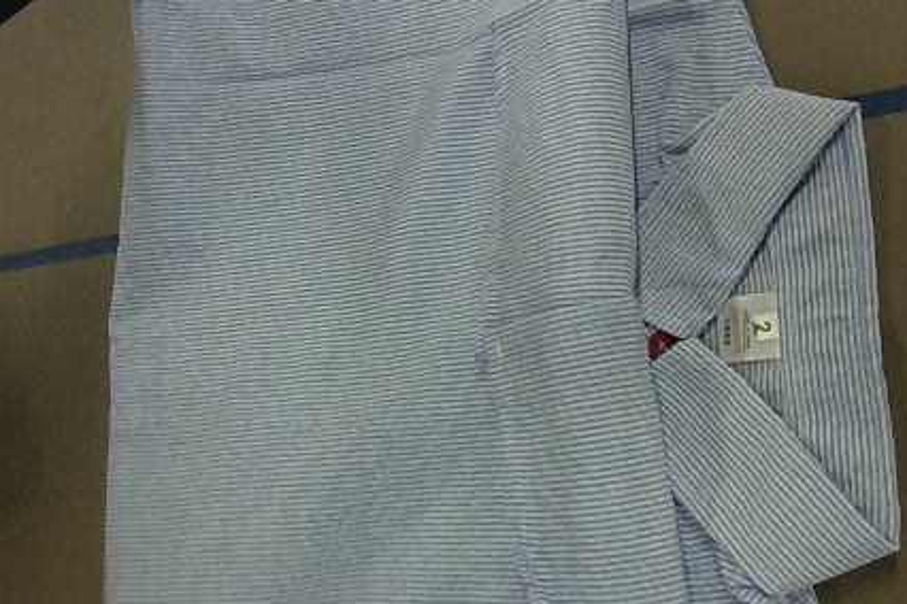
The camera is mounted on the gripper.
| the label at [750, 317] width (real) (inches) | 0.9 |
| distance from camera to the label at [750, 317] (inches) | 14.6 |
